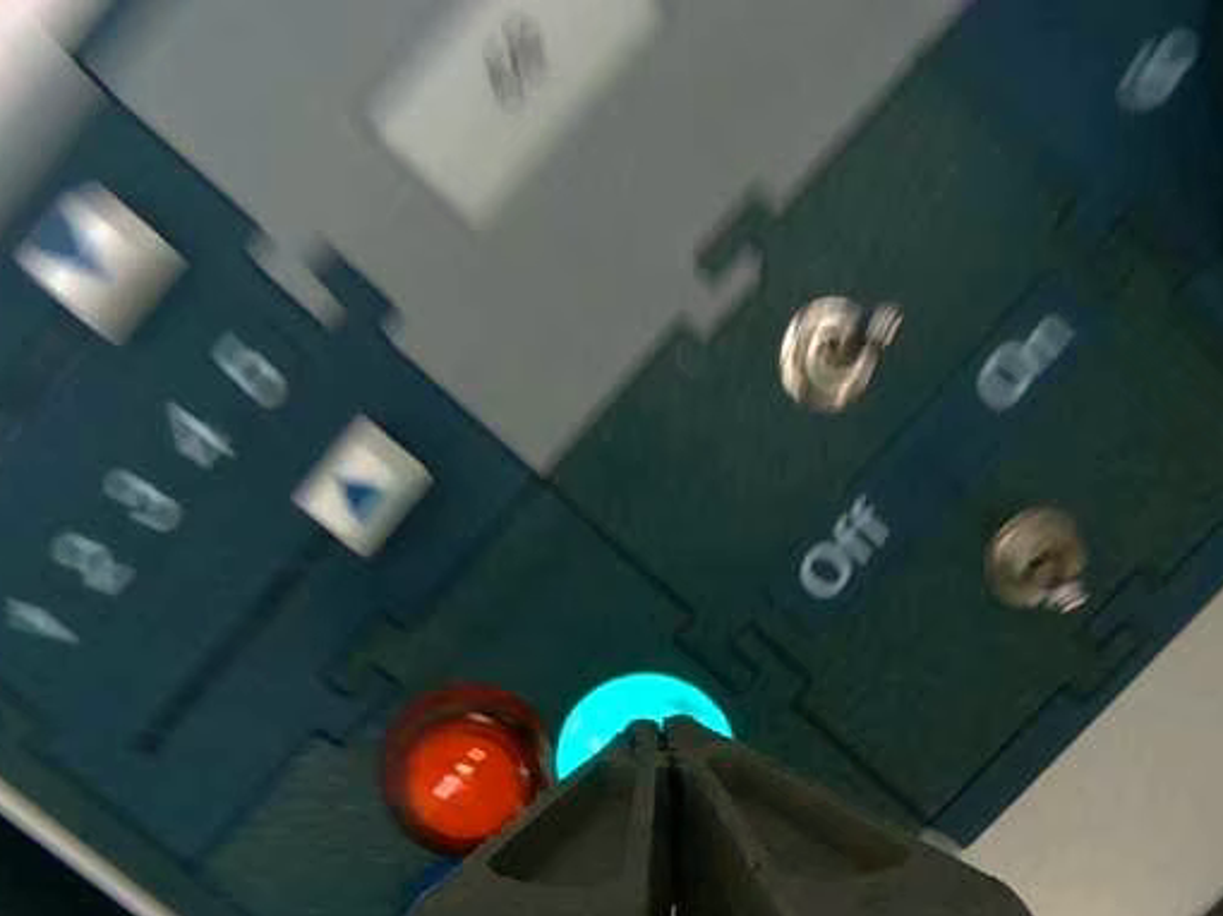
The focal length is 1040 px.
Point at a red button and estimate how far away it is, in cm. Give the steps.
Location: (466, 761)
Edge pixels: (395, 813), (530, 712)
Size in the image = √((530 − 395)² + (813 − 712)²) = 169 px
Actual size ≈ 3.0 cm
Depth = focal length × actual size ÷ size in the image = 1040 × 3.0 ÷ 169 = 18.5 cm
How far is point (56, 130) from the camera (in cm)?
17.3
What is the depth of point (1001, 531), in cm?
19.0
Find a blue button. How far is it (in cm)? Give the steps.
Location: (636, 696)
Edge pixels: (560, 736), (708, 697)
Size in the image = √((708 − 560)² + (736 − 697)²) = 153 px
Actual size ≈ 2.8 cm
Depth = focal length × actual size ÷ size in the image = 1040 × 2.8 ÷ 153 = 19.0 cm
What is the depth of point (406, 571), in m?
0.187
